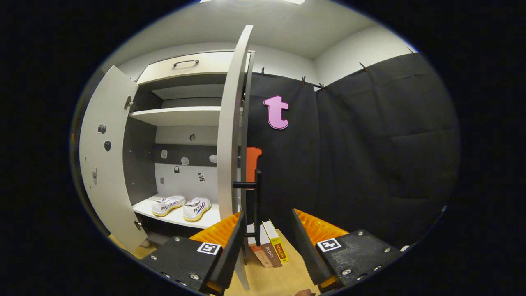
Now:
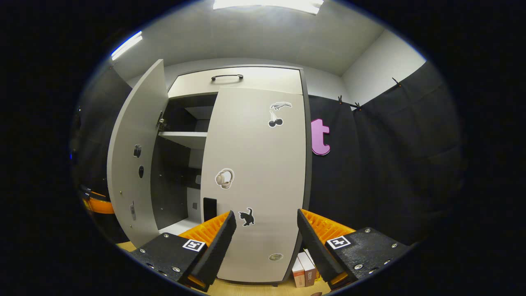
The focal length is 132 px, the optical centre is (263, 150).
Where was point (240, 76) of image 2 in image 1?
[196, 61]
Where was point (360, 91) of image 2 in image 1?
[328, 74]
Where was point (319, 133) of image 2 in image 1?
[277, 109]
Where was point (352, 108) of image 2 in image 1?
[316, 88]
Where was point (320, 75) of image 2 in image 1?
[291, 58]
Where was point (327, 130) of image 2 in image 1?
[286, 106]
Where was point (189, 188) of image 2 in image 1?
[156, 163]
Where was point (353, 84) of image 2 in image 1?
[324, 67]
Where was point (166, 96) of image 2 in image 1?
[134, 83]
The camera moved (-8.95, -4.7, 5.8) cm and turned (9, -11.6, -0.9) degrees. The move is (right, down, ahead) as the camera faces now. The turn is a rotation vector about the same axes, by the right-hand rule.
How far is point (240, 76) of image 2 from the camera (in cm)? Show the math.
In image 1: (196, 61)
Lens distortion: too large to triangulate
Estimated depth ≈ 33.9 cm
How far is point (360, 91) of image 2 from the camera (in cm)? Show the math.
In image 1: (328, 74)
Lens distortion: too large to triangulate
Estimated depth ≈ 108.4 cm
